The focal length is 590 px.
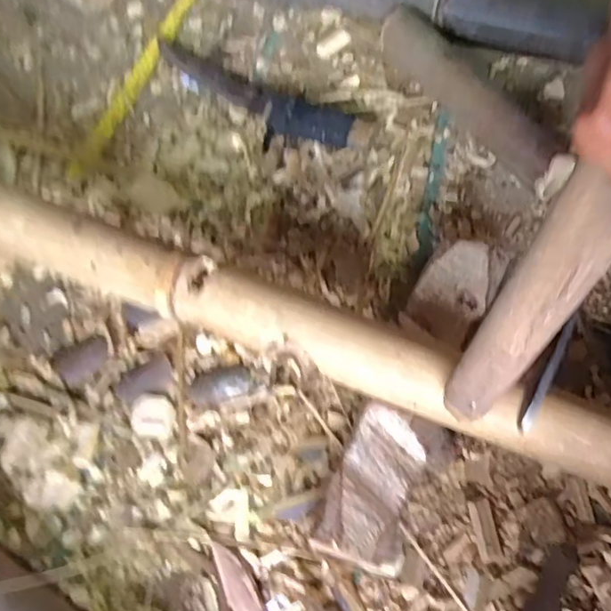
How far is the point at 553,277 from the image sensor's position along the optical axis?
0.969 feet

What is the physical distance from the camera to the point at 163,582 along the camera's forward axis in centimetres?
53.2

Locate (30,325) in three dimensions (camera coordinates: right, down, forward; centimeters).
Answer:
(-28.0, 2.6, 65.3)

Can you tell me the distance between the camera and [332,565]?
51.0cm

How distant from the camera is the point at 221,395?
58.9 cm

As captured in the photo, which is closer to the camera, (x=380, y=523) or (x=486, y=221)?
(x=380, y=523)

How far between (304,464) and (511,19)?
0.543 metres

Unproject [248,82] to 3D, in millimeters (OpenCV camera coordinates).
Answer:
(-62, -258, 744)

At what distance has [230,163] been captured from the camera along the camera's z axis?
0.699 m

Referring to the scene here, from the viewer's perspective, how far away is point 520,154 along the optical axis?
60.2cm

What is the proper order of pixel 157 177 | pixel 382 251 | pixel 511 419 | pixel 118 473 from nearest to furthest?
1. pixel 511 419
2. pixel 118 473
3. pixel 382 251
4. pixel 157 177

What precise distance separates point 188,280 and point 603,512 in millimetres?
431

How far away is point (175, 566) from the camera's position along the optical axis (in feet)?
1.757

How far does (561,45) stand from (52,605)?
0.763m

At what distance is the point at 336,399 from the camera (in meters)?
0.573

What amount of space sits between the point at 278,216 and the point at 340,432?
0.823ft

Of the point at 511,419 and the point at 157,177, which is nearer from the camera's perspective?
the point at 511,419

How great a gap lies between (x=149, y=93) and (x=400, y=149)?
303mm

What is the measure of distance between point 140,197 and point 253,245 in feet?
0.492

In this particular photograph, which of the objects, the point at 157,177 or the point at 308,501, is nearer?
the point at 308,501

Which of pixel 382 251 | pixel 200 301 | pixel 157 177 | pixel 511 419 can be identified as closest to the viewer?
pixel 511 419

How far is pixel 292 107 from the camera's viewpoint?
677 millimetres

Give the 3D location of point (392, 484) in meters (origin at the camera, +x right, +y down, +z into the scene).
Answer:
(0.077, 0.157, 0.495)
